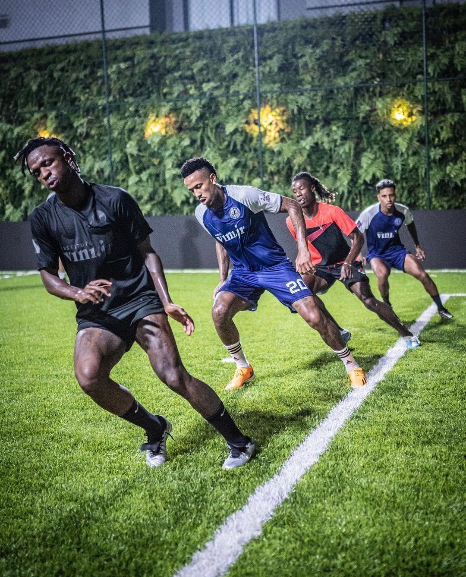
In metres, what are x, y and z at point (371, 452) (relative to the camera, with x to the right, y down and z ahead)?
(0.84, 0.99, 3.72)

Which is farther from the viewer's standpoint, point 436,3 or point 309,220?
point 436,3

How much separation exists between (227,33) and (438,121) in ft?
21.1

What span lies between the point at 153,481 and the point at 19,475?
0.84 meters

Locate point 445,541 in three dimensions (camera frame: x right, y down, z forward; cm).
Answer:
(92, 110, 267)

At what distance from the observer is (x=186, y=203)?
17125mm

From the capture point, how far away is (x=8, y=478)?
11.8ft

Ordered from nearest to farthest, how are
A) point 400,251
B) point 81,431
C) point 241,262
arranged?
1. point 81,431
2. point 241,262
3. point 400,251

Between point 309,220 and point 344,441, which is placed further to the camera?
point 309,220

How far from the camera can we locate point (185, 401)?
503 cm

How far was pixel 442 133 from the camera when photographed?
14938 mm

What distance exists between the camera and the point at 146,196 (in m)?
17.4

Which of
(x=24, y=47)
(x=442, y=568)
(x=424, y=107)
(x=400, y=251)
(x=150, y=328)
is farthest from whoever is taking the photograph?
(x=24, y=47)

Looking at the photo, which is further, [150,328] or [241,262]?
[241,262]

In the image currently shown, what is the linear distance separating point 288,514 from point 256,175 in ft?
46.6

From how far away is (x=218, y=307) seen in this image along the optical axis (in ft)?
17.6

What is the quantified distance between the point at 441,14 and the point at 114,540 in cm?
1592

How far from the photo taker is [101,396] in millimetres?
3576

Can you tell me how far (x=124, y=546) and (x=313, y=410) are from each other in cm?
217

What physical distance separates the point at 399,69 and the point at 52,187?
14.1 meters

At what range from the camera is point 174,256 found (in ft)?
52.1

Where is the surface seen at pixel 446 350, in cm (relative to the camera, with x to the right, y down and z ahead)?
(220, 64, 633)

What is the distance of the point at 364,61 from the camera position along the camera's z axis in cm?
1577
